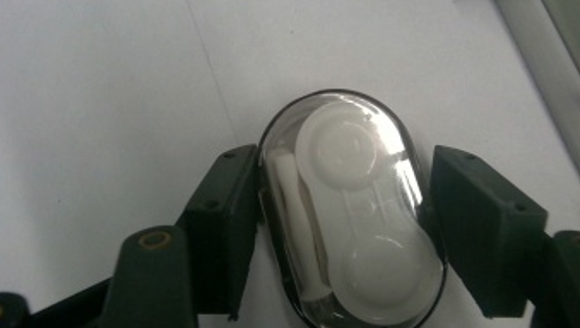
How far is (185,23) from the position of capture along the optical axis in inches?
4.68

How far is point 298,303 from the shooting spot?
8.7 centimetres

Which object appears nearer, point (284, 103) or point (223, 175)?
point (223, 175)

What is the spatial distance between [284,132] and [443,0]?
0.07m

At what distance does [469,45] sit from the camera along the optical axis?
11.2cm

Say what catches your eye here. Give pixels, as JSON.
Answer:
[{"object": "clear oval case", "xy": [351, 234]}]

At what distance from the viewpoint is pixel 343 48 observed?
115 millimetres

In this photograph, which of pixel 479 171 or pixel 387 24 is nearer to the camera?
pixel 479 171

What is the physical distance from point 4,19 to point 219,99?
75 millimetres

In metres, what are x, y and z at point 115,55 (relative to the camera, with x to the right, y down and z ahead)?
(-0.055, -0.034, 0.119)

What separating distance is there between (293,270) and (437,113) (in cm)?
6.5

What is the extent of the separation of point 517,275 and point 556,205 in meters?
0.05

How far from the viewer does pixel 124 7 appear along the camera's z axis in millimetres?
121

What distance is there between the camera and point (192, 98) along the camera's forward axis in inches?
4.56

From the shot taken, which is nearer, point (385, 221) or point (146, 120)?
point (385, 221)

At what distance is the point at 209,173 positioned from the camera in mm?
82

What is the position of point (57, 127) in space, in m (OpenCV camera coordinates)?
(-0.071, -0.011, 0.117)

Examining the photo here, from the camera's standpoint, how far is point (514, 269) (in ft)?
0.21
